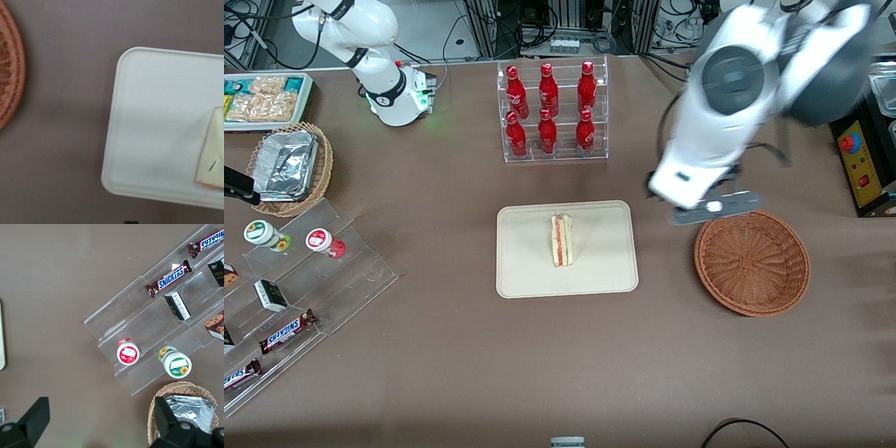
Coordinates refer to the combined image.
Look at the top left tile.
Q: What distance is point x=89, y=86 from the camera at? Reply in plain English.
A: Relative to the camera, point x=89, y=86 sits at a depth of 527 mm.
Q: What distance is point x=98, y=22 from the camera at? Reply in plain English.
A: Relative to the camera, point x=98, y=22 sits at a depth of 505 mm.
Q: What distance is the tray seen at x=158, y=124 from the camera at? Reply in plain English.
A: Relative to the camera, the tray seen at x=158, y=124 sits at a depth of 544 mm.
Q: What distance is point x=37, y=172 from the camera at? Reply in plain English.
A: Relative to the camera, point x=37, y=172 sits at a depth of 560 mm.
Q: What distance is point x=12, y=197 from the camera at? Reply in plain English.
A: Relative to the camera, point x=12, y=197 sits at a depth of 571 mm.
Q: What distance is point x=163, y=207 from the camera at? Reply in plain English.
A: Relative to the camera, point x=163, y=207 sits at a depth of 580 mm.
